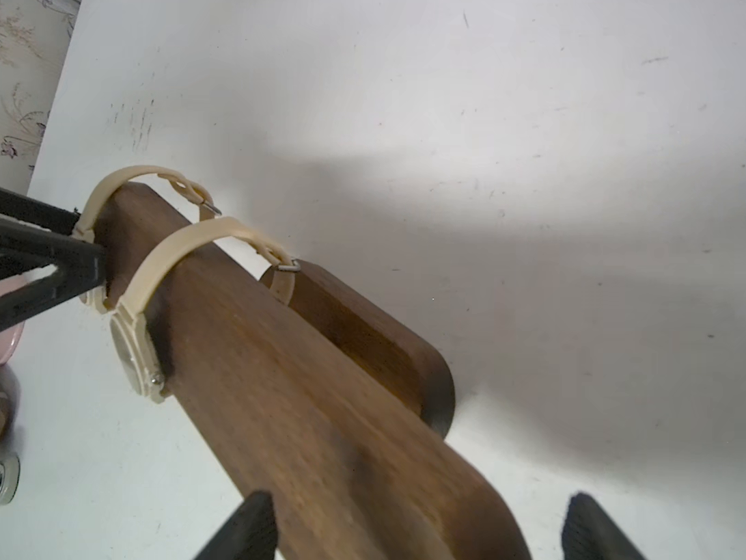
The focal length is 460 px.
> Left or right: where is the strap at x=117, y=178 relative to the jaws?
left
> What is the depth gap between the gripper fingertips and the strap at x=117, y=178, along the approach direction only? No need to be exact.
145 mm
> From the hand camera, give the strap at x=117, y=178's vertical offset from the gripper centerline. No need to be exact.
22 mm up
